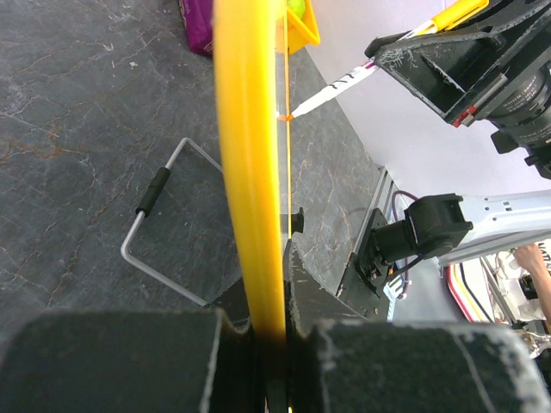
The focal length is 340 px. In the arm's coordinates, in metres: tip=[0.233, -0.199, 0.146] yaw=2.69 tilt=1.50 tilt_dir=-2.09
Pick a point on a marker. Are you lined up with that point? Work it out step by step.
Marker: at (436, 21)
Spot straight below the gripper: (130, 318)
Error right in the picture ≈ 0.079 m
Error up in the picture ≈ 0.186 m
Picture right, in the arm's axes = (cos(yaw), sin(yaw)) = (cos(2.69), sin(2.69)) = (-0.900, 0.436)
Picture up, in the arm's axes = (-sin(yaw), cos(yaw)) = (-0.436, -0.900)
Move = error right × picture right + error up × picture up = 0.079 × (-0.900, 0.436) + 0.186 × (-0.436, -0.900) = (-0.152, -0.133) m
Goal = tip + move = (0.233, -0.199) + (-0.152, -0.133) = (0.081, -0.332) m
Distance to move = √((-0.152)² + (-0.133)²) = 0.202 m
Lined up (within 0.02 m)? 0.202 ≥ 0.02, so no
